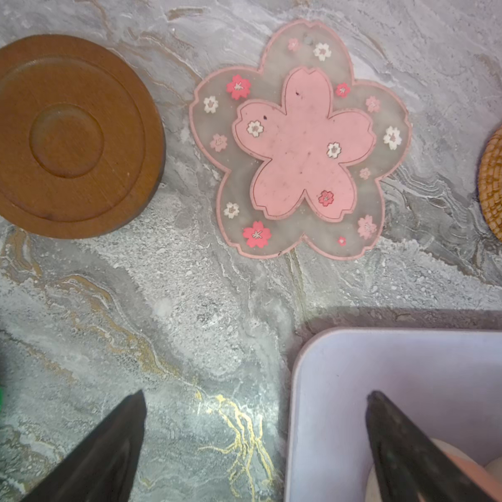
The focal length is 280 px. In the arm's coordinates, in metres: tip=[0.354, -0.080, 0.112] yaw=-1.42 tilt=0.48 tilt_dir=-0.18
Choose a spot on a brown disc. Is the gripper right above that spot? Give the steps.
Brown disc: at (62, 131)
Where the gripper would land: (232, 322)
Error right in the image ≈ -0.100 m
Error up in the image ≈ 0.114 m
Image right, in the arm's axes = (cos(yaw), sin(yaw)) = (cos(-1.42), sin(-1.42)) = (0.150, -0.989)
Image up, in the arm's axes = (-sin(yaw), cos(yaw)) = (0.989, 0.150)
Move = error right × image right + error up × image up = -0.100 × (0.150, -0.989) + 0.114 × (0.989, 0.150) = (0.098, 0.116) m
Target = tip + move = (0.354, -0.080) + (0.098, 0.116) = (0.452, 0.036) m
Distance to move = √(0.098² + 0.116²) = 0.152 m
Lined up (within 0.02 m)? 0.152 ≥ 0.02, so no
